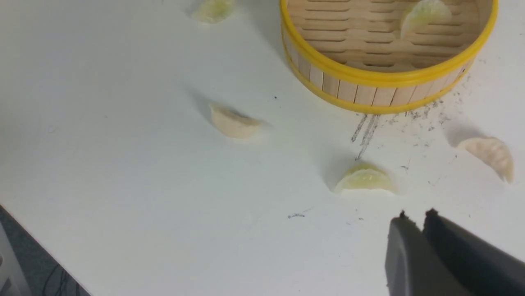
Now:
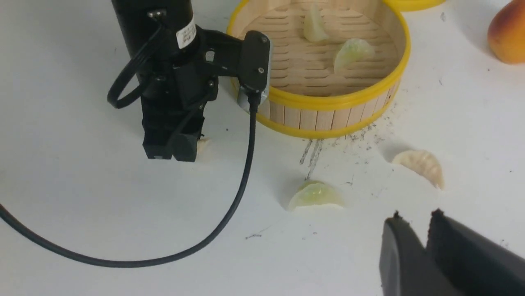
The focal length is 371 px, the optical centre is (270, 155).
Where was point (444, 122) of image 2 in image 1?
[524, 103]
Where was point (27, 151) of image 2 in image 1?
[78, 108]
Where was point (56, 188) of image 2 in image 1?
[106, 149]
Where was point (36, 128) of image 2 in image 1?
[86, 84]
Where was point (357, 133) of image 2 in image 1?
[420, 110]
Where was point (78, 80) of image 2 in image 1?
[126, 32]
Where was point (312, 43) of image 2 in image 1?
[378, 0]
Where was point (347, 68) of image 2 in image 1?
[416, 33]
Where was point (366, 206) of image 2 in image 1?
[420, 195]
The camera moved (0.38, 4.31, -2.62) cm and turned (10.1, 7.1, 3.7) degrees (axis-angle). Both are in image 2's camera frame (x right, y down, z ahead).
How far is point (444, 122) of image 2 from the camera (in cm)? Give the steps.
Same point in image 1: (524, 103)
Lens distortion: small
Without the rotation = (524, 103) rotated by (-10.1, -7.1, -3.7) degrees = (457, 157)
Shift in y = 157 - 122 = 35 px
Pixels from centre = 157 - 155 = 2 px
Depth = (focal length × move down - pixels from centre × move ahead) / shift = (371 × 4.31 - 2 × (-2.62)) / 35 = (1599.01 - (-5.24)) / 35 = 1604.25 / 35 = 45.8 cm
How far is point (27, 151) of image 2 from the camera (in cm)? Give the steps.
Same point in image 1: (78, 108)
Lens distortion: small
Without the rotation = (78, 108) rotated by (-10.1, -7.1, -3.7) degrees = (16, 188)
Shift in y = 188 - 151 = 37 px
Pixels from centre = 188 - 155 = 33 px
Depth = (focal length × move down - pixels from centre × move ahead) / shift = (371 × 4.31 - 33 × (-2.62)) / 37 = (1599.01 - (-86.46)) / 37 = 1685.47 / 37 = 45.6 cm
